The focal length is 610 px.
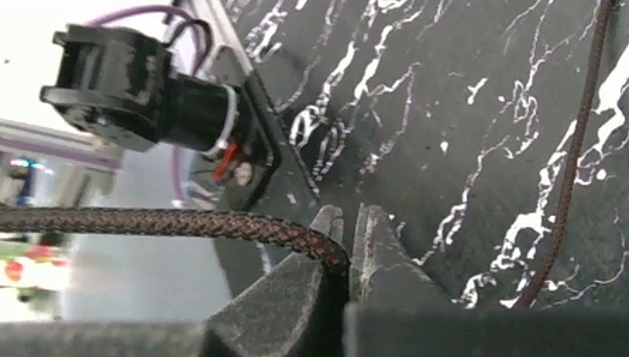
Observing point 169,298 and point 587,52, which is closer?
point 587,52

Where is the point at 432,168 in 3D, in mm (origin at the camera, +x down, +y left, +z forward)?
(-6, -65, 332)

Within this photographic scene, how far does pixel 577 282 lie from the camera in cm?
24.3

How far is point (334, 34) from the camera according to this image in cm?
45.2

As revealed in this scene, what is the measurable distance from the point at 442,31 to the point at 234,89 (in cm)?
25.3

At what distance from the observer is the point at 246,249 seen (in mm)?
496

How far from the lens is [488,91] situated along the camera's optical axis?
0.31 m

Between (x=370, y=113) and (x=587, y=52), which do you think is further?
(x=370, y=113)

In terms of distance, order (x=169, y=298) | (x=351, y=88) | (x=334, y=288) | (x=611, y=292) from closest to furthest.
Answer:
(x=334, y=288) < (x=611, y=292) < (x=351, y=88) < (x=169, y=298)

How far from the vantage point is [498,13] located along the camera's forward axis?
12.29 inches

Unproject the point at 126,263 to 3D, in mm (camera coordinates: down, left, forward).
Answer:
(98, 217, 750)

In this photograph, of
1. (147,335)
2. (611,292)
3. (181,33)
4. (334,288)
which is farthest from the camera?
(181,33)

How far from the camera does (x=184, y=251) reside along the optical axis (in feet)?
1.99

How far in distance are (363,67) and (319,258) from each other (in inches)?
12.55

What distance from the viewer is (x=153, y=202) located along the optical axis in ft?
2.33

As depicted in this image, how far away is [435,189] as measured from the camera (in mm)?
326

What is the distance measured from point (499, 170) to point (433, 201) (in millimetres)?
47

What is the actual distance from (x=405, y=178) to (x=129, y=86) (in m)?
0.24

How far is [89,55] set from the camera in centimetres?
47.2

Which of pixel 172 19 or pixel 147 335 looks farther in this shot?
pixel 172 19

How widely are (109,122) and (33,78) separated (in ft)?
0.22

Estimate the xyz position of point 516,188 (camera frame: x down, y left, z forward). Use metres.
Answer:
(0.005, -0.095, 0.279)

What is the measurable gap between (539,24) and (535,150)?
64 mm
